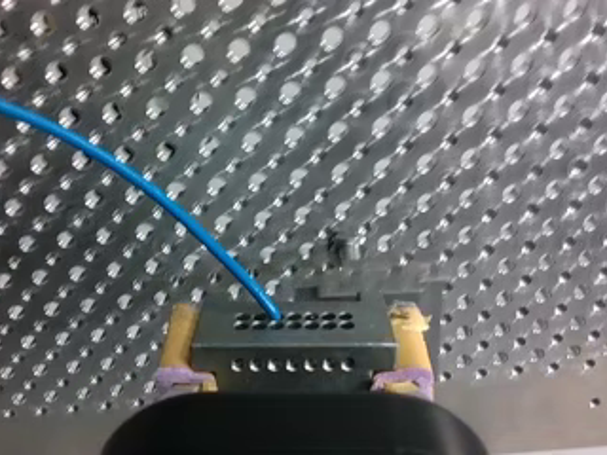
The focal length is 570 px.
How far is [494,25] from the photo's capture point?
25.7 centimetres

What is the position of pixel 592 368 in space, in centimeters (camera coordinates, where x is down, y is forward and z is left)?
(8.4, 34.1, -17.1)

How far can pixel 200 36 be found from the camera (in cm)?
25.5

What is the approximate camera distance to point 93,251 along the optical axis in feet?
0.987

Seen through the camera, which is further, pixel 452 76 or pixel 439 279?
pixel 439 279

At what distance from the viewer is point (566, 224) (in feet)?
0.985

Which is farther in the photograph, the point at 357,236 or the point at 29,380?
the point at 29,380

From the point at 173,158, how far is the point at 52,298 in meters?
0.108

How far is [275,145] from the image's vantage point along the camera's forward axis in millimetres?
278

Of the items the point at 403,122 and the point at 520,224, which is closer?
the point at 403,122

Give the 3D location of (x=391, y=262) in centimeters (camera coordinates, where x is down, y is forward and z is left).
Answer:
(1.9, 30.7, -4.7)

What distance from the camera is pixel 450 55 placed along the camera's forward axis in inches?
10.30

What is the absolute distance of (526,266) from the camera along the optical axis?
0.310 meters

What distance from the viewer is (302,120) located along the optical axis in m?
0.273

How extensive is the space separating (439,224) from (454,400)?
12.2cm

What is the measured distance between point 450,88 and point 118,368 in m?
0.235

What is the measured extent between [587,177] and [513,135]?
46 millimetres
